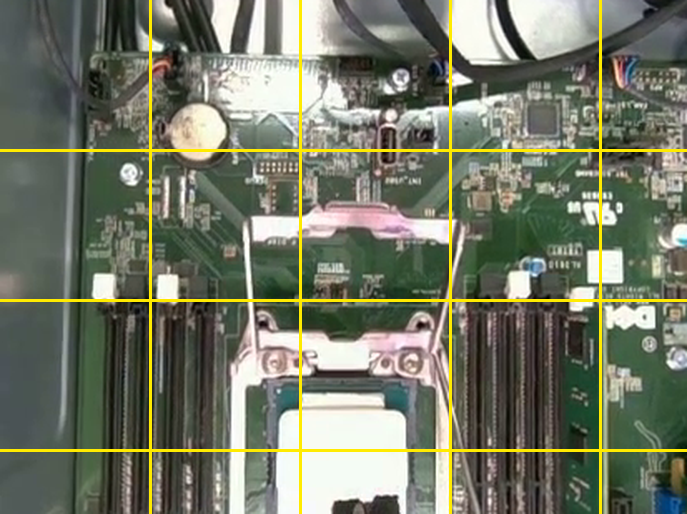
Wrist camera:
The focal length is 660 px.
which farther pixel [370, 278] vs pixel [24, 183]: pixel [370, 278]
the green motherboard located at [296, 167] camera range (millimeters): 233
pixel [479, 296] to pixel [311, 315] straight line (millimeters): 58
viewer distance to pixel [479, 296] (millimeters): 222
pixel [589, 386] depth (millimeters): 211
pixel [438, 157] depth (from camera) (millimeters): 237
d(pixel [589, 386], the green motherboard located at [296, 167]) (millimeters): 122
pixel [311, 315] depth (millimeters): 231
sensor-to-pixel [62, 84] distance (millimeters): 214
